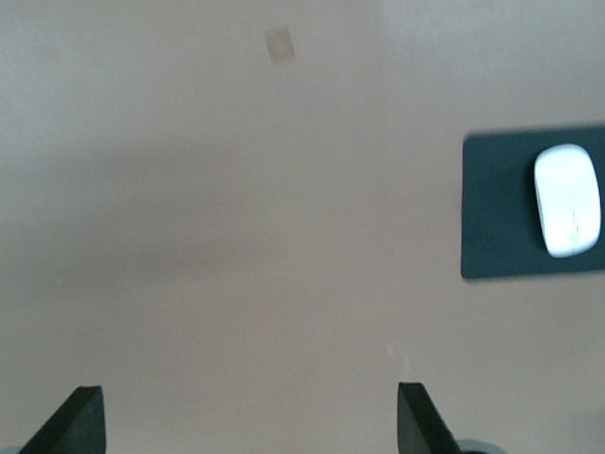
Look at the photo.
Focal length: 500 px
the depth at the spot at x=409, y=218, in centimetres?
Maybe 53.0 cm.
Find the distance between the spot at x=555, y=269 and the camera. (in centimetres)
55.3 cm, roughly.
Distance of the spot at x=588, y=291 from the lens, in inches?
It's 22.1 in away.
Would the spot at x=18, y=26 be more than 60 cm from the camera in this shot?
no
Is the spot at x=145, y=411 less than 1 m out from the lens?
yes
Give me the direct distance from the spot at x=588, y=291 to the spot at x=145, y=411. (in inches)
I'd say 20.8 in.
